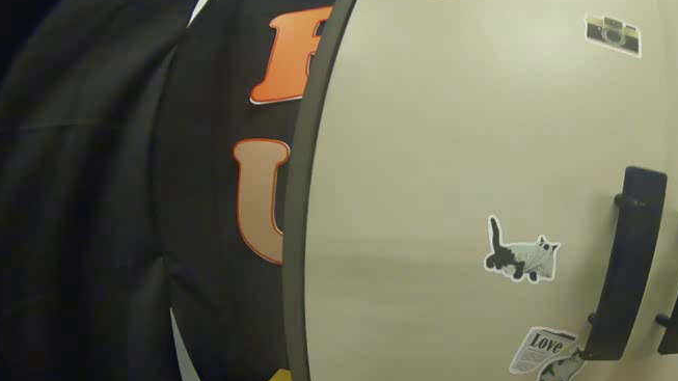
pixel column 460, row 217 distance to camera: 0.19 meters.
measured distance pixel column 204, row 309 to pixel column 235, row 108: 0.53 meters.
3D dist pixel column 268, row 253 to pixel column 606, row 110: 0.64 meters.
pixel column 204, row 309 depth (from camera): 0.74 meters.
